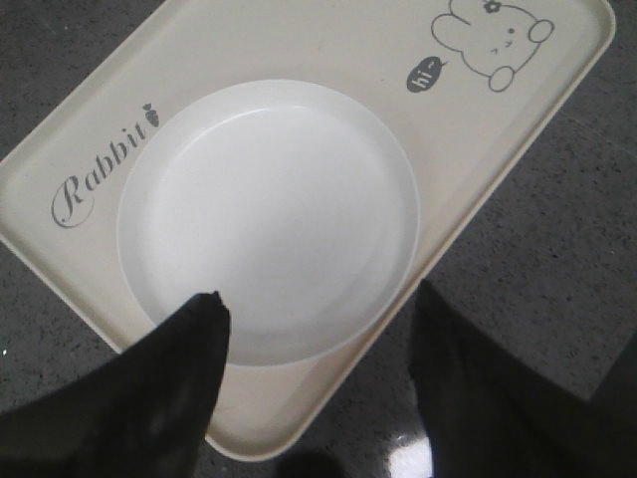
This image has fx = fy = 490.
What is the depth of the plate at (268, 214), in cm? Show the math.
Actual size ≈ 18.1 cm
Edges: (143, 152), (398, 289)
Apparent size = sqrt((398 - 143)^2 + (289 - 152)^2) = 289 px
Distance from the camera = focal length * actual size / apparent size = 490 * 18.1 / 289 = 30.7 cm
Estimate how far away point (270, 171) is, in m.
0.320
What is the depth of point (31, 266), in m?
0.304
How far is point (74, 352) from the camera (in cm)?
30.1
